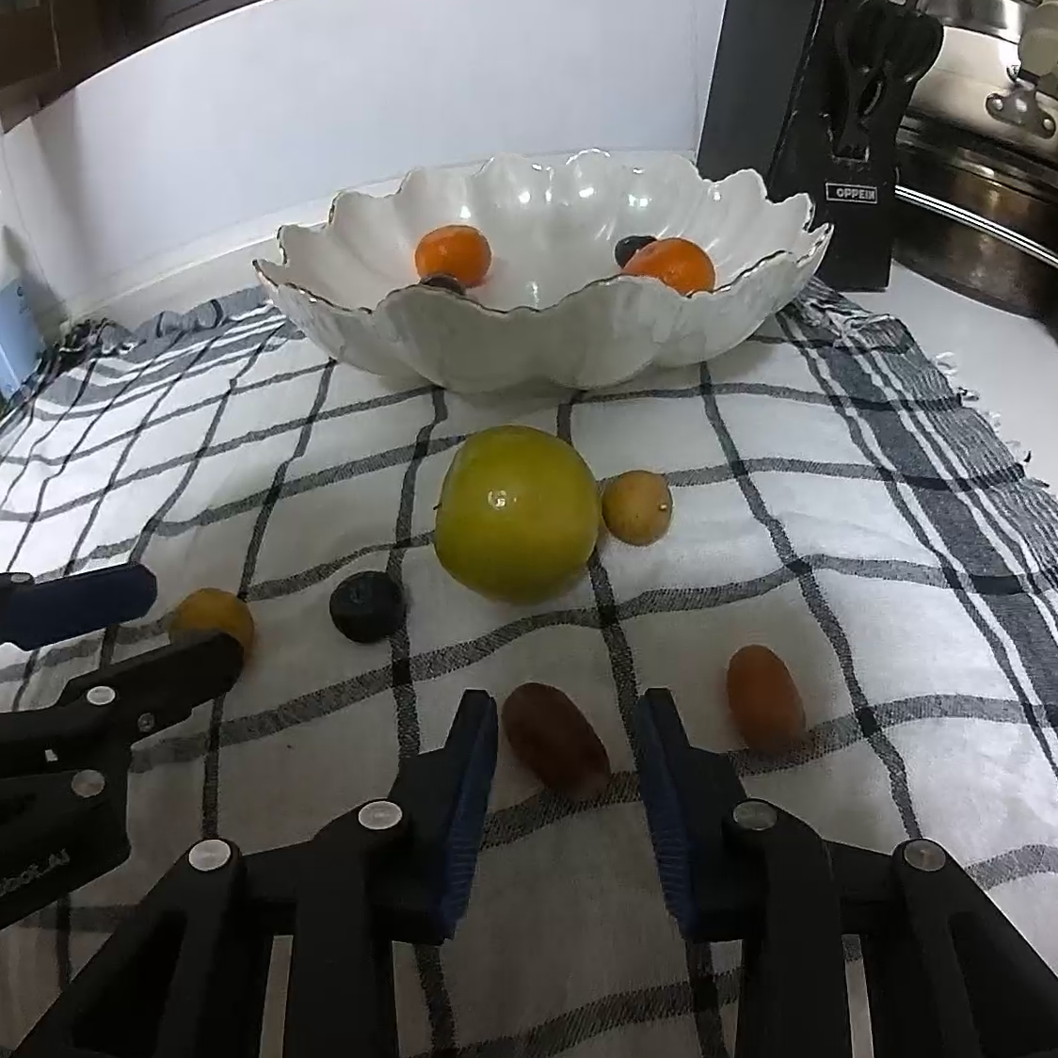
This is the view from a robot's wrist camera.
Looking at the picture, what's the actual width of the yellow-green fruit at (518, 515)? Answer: 0.042 m
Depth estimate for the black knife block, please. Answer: 0.238 m
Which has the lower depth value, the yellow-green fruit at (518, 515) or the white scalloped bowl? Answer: the yellow-green fruit
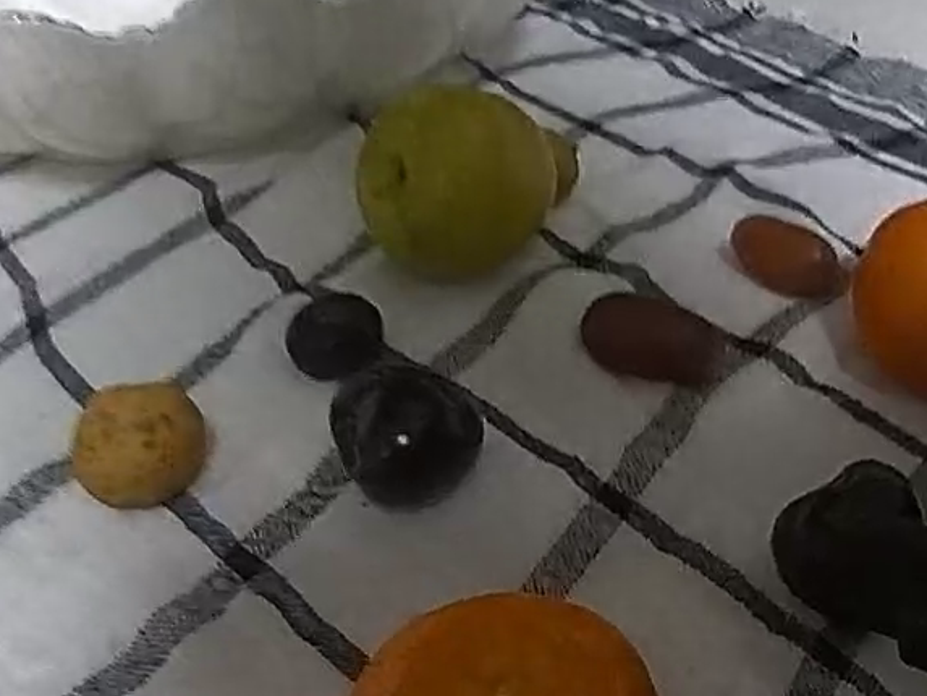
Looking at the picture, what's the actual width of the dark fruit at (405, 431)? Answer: 0.028 m
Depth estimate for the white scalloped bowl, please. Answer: 0.227 m
